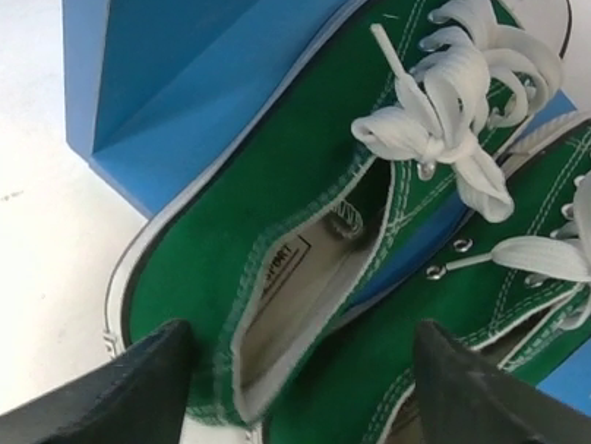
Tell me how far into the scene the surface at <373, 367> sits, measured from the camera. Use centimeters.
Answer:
18.2
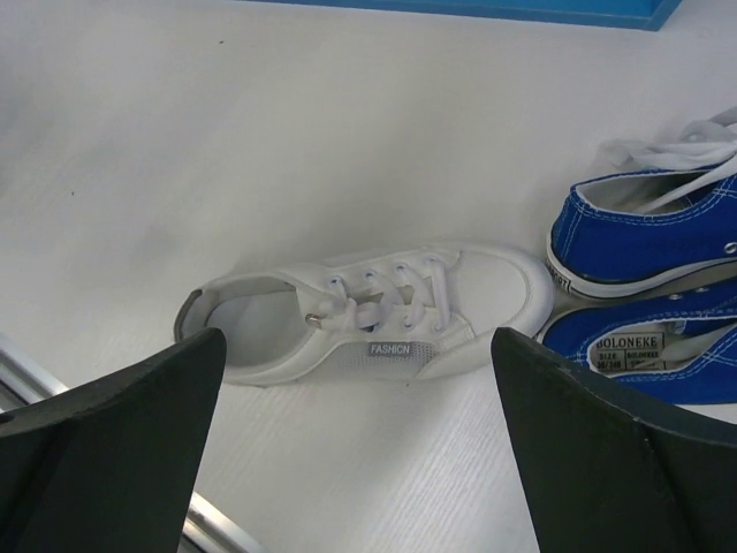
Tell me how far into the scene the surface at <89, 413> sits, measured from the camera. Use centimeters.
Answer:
8.0
